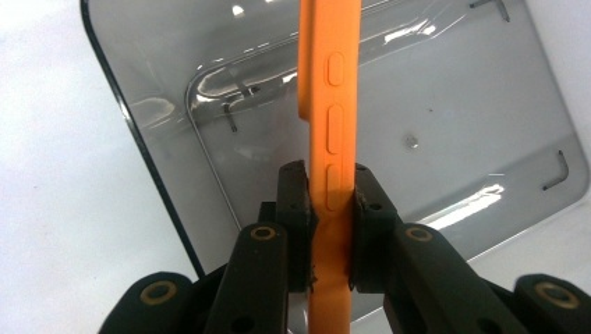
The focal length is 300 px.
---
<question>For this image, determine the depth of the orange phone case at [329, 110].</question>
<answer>Approximately 8.0 centimetres.</answer>
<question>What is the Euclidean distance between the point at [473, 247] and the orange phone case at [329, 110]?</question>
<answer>They're about 16.3 centimetres apart.</answer>
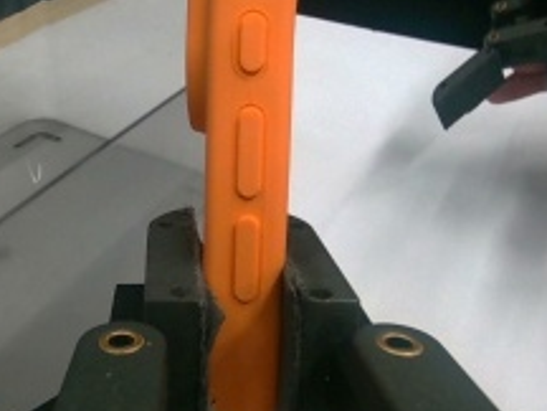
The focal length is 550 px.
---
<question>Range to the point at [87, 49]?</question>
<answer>The camera is 30.6 centimetres from the point at [87, 49].</answer>
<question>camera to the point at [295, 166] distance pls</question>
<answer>Close to 33.8 centimetres.</answer>
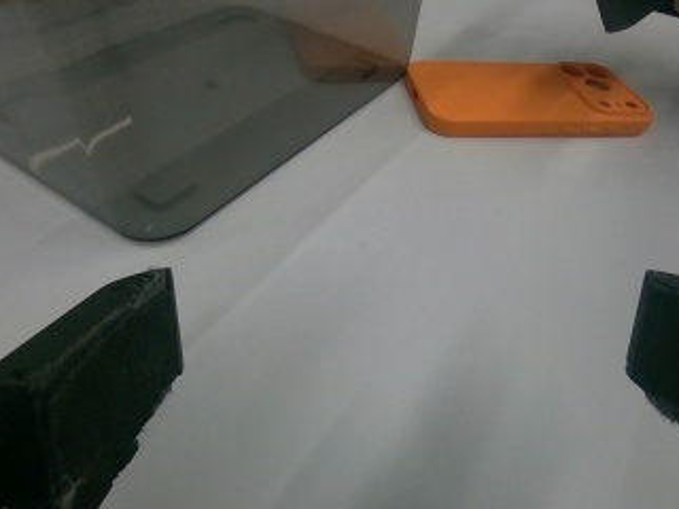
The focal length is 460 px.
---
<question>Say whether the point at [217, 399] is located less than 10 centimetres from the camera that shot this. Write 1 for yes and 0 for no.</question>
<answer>0</answer>
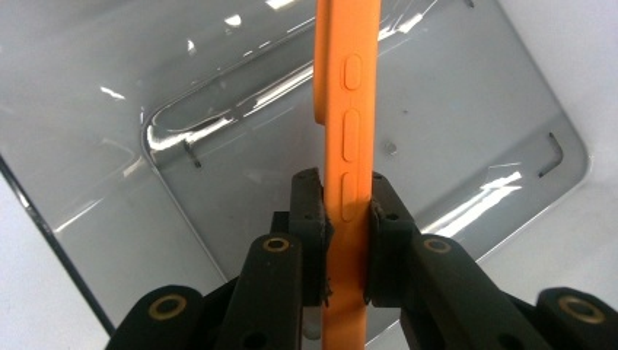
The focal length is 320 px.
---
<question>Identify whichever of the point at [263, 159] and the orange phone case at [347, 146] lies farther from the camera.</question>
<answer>The more distant is the point at [263, 159].</answer>
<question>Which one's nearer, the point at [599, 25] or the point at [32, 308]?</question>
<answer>The point at [32, 308] is closer.</answer>
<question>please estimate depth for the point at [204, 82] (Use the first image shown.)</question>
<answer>Somewhere near 16.7 centimetres.</answer>
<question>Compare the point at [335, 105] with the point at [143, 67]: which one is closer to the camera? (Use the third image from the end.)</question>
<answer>Looks like the point at [143, 67].</answer>
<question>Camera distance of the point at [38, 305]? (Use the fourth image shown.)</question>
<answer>Its depth is about 15.3 centimetres.</answer>
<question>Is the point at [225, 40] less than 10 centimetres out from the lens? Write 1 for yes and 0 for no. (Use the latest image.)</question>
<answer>0</answer>
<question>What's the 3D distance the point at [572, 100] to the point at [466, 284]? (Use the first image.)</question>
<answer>My estimate is 22.1 centimetres.</answer>
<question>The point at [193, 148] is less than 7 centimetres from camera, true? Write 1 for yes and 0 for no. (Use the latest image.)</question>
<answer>0</answer>
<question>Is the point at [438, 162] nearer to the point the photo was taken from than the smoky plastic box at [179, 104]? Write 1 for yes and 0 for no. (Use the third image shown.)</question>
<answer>0</answer>
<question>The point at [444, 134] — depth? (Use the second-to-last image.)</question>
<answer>The depth is 26.7 centimetres.</answer>
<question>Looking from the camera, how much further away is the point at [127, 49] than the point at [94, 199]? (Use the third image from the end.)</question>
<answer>Approximately 14.1 centimetres.</answer>
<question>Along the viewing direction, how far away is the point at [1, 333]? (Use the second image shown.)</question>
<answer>13.7 centimetres, roughly.</answer>
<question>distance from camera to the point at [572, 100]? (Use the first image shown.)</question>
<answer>20.1 centimetres.</answer>
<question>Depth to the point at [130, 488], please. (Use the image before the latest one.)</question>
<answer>13.5 centimetres, roughly.</answer>
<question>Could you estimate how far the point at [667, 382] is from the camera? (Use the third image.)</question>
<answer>Maybe 7.6 centimetres.</answer>
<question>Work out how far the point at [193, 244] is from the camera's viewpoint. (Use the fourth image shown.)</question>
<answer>I'd estimate 16.4 centimetres.</answer>
